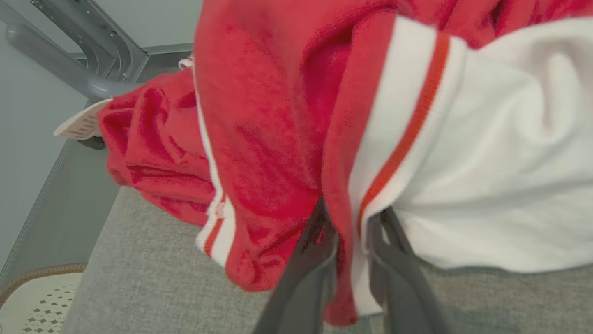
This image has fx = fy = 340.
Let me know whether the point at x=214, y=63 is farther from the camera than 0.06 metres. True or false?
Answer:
true
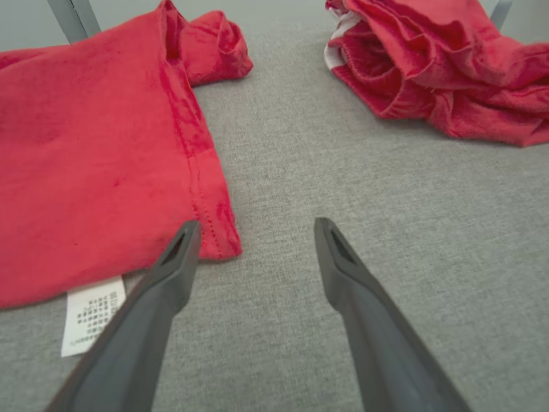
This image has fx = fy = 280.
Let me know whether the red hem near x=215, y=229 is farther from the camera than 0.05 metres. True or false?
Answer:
true
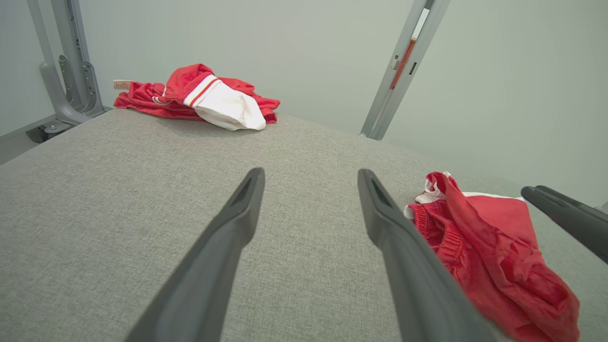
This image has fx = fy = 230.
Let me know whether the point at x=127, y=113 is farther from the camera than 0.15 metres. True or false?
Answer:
true
